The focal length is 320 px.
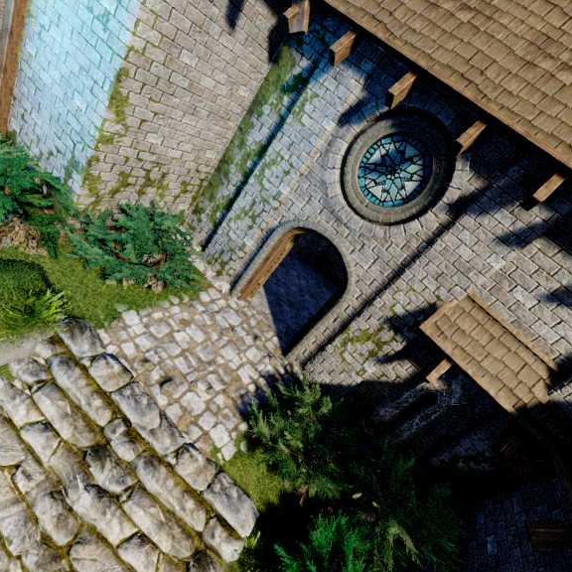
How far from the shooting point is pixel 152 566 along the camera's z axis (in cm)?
426

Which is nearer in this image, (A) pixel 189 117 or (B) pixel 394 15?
(B) pixel 394 15

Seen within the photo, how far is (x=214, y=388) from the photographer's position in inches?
237

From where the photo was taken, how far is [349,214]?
630cm

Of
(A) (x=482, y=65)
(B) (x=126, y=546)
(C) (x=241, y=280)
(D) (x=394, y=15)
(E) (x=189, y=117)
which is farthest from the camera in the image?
(C) (x=241, y=280)

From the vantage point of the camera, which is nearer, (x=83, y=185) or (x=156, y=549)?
(x=156, y=549)

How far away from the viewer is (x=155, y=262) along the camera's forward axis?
6.32 metres

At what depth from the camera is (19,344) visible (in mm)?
4735

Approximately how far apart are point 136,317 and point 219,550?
4067 millimetres

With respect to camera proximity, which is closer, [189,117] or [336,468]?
[336,468]

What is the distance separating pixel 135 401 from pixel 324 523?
3438 millimetres

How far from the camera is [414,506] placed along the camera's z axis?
5010 mm

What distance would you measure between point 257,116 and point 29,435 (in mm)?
7135

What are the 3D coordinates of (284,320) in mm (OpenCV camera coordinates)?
(-56, 939, 8716)

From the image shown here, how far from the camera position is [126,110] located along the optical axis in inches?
206

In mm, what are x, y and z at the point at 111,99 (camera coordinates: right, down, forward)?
(-2780, -2962, 4965)

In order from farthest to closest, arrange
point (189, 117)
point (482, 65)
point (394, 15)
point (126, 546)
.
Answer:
point (189, 117)
point (394, 15)
point (482, 65)
point (126, 546)

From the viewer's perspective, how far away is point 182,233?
686 centimetres

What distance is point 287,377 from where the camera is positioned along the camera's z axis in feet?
23.4

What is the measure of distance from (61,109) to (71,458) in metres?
5.80

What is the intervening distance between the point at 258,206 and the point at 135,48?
11.3ft

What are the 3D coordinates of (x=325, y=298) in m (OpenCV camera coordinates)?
(1.37, 0.44, 11.33)

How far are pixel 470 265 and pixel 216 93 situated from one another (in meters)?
5.73
